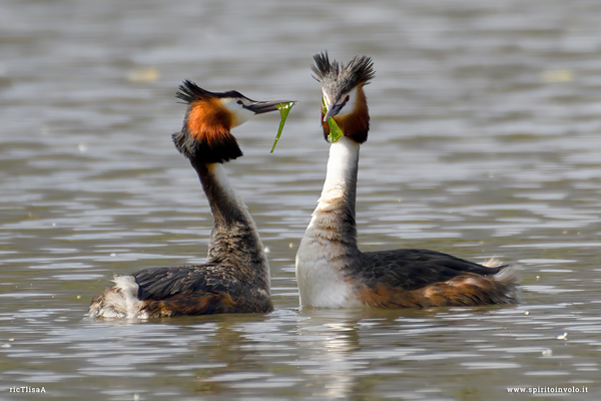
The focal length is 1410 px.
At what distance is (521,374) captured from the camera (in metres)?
10.0

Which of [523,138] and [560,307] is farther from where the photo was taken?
[523,138]

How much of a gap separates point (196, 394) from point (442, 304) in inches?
152

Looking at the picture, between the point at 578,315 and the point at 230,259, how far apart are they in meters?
3.23

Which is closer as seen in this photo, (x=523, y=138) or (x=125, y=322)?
(x=125, y=322)

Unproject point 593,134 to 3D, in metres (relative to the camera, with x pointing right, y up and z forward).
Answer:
(5.02, 1.12, 24.16)

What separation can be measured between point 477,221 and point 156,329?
656 centimetres

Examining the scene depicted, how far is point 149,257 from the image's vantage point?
15.5 m

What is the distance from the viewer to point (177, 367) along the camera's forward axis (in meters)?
10.5

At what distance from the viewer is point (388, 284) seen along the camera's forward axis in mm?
12922

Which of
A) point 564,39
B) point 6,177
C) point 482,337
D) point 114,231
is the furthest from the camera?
point 564,39

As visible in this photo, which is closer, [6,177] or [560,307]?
[560,307]

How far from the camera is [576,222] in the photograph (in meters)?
17.0

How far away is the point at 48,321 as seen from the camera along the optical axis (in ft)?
40.8

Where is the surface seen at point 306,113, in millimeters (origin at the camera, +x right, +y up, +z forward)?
(112, 1760, 28625)

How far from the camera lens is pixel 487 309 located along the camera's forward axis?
12.8m

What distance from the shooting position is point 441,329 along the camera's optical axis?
38.6 feet

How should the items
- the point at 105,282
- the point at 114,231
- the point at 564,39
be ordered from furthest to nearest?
the point at 564,39 → the point at 114,231 → the point at 105,282

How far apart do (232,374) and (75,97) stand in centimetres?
2194

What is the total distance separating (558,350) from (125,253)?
6.41 m

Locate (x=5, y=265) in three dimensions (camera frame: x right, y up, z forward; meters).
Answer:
(-3.20, -0.70, 15.30)

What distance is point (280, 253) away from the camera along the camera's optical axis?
1590 cm

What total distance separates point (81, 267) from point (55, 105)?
15613 mm
